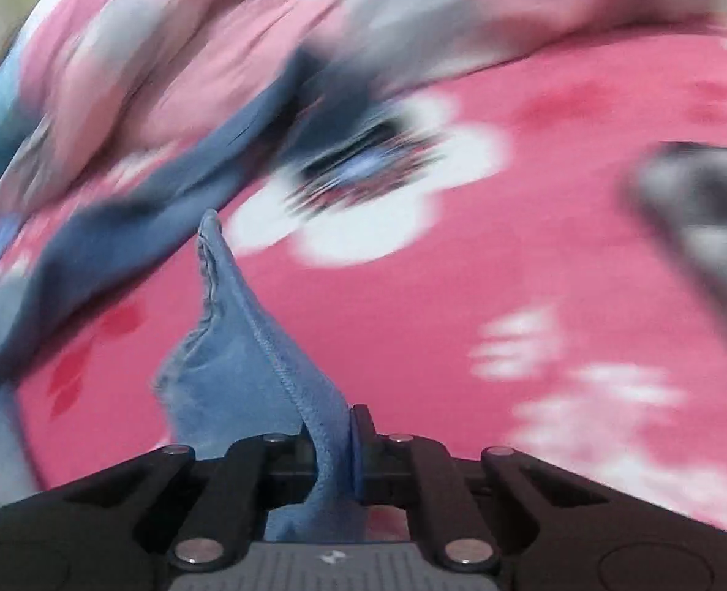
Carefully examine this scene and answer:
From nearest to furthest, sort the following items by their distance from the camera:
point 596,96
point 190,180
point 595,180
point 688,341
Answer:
point 688,341
point 595,180
point 596,96
point 190,180

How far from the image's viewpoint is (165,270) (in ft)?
1.183

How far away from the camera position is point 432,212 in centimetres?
29.6

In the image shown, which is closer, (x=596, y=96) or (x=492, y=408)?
(x=492, y=408)

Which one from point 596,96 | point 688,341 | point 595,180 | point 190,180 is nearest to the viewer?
point 688,341

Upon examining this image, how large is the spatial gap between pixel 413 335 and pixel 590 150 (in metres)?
0.205

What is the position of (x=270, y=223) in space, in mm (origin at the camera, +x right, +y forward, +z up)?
(-73, 357, 57)

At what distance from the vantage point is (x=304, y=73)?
1.315 ft

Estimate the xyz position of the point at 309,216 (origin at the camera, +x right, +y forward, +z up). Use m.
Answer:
(-0.040, 0.343, 0.060)

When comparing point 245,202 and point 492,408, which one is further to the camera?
point 245,202

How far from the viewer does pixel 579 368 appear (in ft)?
0.584

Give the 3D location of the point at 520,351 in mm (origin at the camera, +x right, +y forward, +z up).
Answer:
(70, 196, -24)

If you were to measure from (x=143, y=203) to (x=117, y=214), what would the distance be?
0.029 m

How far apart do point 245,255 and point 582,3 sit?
480 mm

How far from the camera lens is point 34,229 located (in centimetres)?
59.6

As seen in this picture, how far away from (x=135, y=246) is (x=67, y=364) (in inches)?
4.89

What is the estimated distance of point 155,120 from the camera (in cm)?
61.0

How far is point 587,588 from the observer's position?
46 mm

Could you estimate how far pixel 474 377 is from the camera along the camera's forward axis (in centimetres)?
19.4

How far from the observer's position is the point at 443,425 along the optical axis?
18.2cm

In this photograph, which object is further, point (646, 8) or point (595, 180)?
point (646, 8)

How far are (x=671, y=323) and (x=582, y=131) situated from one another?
0.205 meters

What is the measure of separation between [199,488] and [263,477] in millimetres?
13
